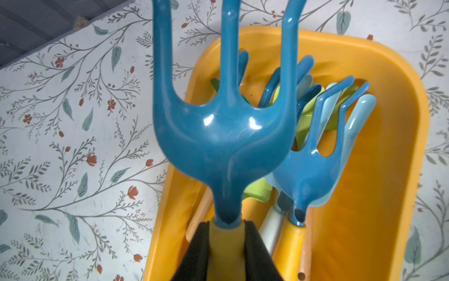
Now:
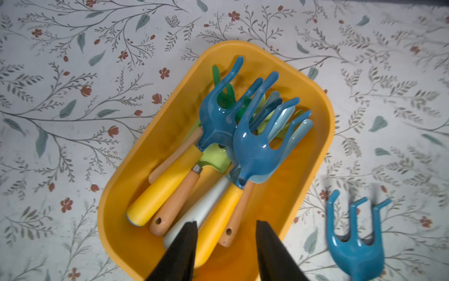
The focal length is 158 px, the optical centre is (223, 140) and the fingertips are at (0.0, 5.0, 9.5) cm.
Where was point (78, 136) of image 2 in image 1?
[103, 210]
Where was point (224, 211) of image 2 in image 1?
[288, 260]
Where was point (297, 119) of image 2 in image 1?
[348, 100]
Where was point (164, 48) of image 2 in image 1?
[149, 76]
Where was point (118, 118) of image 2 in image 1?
[132, 176]
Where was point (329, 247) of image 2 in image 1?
[443, 248]
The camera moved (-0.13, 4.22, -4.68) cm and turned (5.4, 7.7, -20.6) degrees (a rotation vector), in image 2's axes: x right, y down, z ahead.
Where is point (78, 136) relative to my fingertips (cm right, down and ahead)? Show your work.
In image 1: (103, 210)
Lens distortion: small, but non-square pixels can throw off triangulation
Depth by eye ~ 22.2 cm
Right of the camera ~ -20.4 cm
Down from the camera ~ -0.4 cm
From the fingertips = (right, down, depth) - fingertips = (-20.4, -0.4, 22.2) - (0.0, 5.0, 9.5) = (-20.4, -5.4, 12.7) cm
Is that point where the fingertips would close? no
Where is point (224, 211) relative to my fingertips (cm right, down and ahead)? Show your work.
In image 1: (288, 260)
Lens distortion: small
Without the rotation = (288, 260) rotated by (-5.4, -7.7, 20.6) degrees = (218, 294)
Shift in y = 294 - 211 = 83 px
Pixels from centre = 294 - 140 = 154 px
Depth = (focal length * move down - pixels from centre * move ahead) / shift = (158 * 4.22 - 154 * (-4.68)) / 83 = (666.76 - (-720.72)) / 83 = 1387.48 / 83 = 16.7 cm
Right of the camera ~ 0.1 cm
Down from the camera ~ 7.0 cm
From the fingertips = (right, down, depth) - fingertips = (0.1, 7.0, 16.7) - (0.0, 5.0, 9.5) = (0.1, 2.0, 7.2) cm
Is that point where the fingertips would close? no
